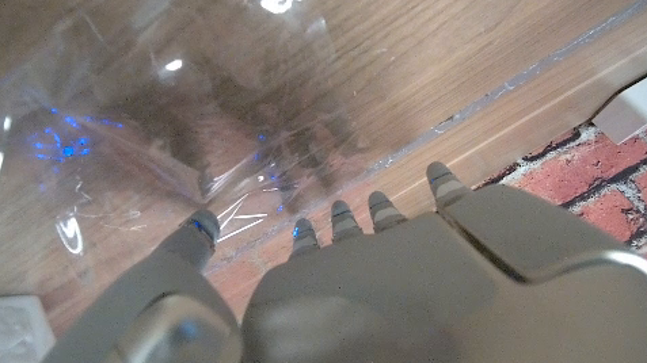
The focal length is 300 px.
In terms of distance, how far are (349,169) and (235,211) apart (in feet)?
0.255

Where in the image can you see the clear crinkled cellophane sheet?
[158,119]

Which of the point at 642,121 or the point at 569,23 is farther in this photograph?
the point at 642,121

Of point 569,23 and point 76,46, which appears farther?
point 569,23

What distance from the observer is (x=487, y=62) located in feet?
0.567

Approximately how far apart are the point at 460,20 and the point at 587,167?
433 millimetres

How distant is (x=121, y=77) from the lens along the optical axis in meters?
0.081

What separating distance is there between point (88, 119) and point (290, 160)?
0.081 meters

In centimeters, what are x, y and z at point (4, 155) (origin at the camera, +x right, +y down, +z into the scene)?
(-9.2, -0.7, 8.4)

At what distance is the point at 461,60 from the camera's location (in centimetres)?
15.8

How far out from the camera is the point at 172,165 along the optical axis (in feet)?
0.364

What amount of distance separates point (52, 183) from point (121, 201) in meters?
0.022

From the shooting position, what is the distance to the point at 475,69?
0.173m

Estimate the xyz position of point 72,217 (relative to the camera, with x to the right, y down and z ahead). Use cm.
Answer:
(-9.6, 1.3, 11.3)

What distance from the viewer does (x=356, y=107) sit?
0.148 metres

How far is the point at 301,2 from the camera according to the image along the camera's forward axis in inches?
3.47

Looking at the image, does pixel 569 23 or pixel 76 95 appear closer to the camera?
pixel 76 95

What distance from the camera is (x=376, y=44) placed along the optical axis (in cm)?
11.7
